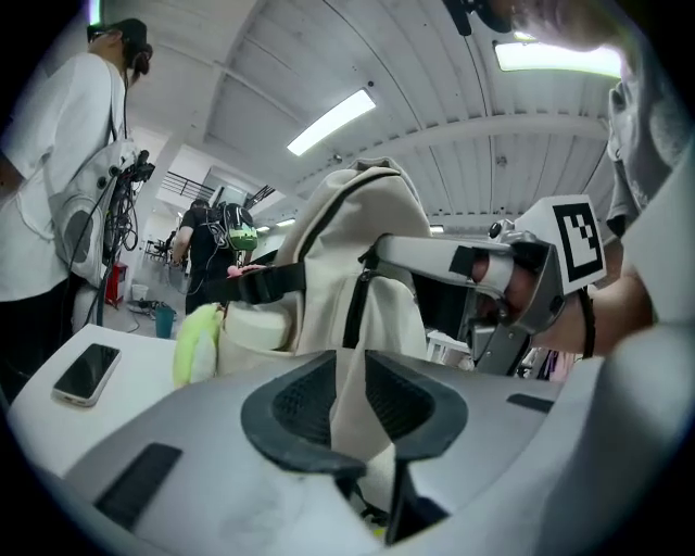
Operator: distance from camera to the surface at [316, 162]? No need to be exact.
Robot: approx. 2.4 metres
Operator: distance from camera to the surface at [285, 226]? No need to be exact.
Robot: approx. 4.6 metres
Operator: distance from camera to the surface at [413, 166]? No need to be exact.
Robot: approx. 2.1 metres
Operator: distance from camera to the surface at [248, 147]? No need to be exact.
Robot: approx. 2.1 metres
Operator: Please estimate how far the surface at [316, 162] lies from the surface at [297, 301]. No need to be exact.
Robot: approx. 3.0 metres
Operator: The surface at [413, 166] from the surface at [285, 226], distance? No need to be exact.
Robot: approx. 3.8 metres
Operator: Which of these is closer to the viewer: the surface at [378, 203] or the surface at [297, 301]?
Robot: the surface at [297, 301]
